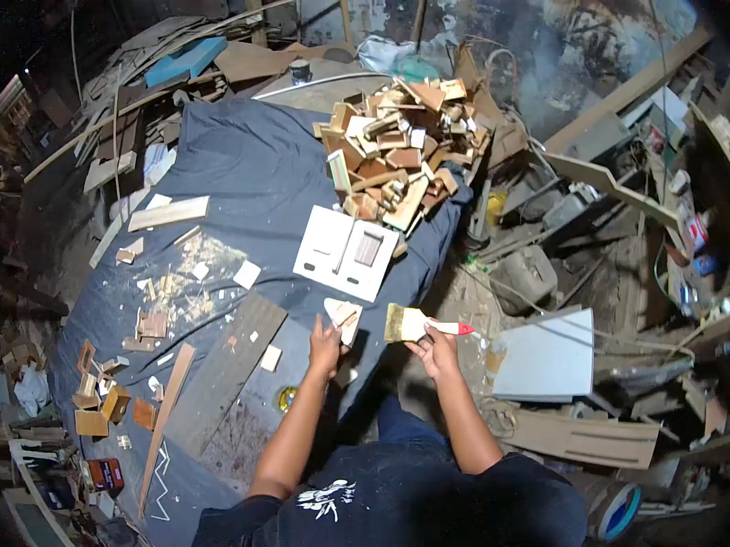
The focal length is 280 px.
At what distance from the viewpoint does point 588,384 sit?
2.640ft

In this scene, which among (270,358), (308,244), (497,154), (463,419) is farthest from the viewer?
(497,154)

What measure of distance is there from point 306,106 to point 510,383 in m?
1.65

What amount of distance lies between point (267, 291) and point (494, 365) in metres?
1.24

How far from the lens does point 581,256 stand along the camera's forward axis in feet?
4.69

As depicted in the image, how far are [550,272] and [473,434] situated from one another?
1.19 m

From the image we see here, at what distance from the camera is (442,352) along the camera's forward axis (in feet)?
1.74

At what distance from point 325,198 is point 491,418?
137.7 cm

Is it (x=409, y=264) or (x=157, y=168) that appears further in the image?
(x=157, y=168)

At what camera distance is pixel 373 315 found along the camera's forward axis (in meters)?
0.80

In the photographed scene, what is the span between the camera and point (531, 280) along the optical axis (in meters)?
1.23

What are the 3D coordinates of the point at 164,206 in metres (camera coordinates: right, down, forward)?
(-0.812, -0.280, 0.905)

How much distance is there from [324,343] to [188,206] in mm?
791

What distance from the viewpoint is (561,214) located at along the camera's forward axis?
120.8 cm

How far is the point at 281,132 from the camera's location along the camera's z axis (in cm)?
102.6

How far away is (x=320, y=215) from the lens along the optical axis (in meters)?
0.81

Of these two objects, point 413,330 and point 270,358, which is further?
point 270,358

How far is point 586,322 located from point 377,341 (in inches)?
36.14

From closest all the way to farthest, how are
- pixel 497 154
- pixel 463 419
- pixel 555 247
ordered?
pixel 463 419, pixel 497 154, pixel 555 247

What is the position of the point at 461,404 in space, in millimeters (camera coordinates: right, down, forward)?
(181, 242, 459)

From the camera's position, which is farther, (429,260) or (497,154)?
(497,154)

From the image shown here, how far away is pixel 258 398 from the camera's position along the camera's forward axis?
26.96 inches

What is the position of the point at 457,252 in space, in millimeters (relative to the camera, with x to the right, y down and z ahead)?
(550, -128, 1601)
